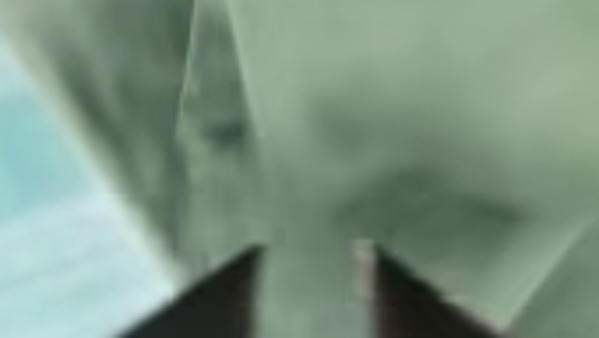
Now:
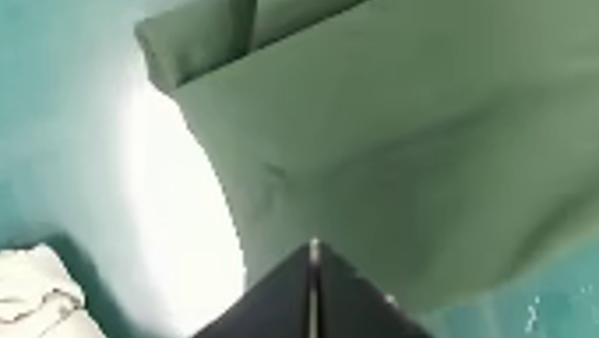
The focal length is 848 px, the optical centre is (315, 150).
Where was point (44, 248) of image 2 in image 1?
out of view
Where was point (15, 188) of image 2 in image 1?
out of view
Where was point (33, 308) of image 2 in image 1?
out of view
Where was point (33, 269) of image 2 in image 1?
out of view
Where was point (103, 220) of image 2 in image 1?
out of view
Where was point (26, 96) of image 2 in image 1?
out of view
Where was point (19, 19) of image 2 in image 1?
out of view
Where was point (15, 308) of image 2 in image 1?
out of view
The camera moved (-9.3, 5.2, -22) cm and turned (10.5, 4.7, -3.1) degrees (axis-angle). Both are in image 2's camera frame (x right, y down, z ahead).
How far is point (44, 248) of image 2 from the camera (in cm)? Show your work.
Same point in image 1: out of view, so can't triangulate
Estimated depth ≈ 44.6 cm
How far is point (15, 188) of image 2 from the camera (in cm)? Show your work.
Same point in image 1: out of view, so can't triangulate
Estimated depth ≈ 46.4 cm
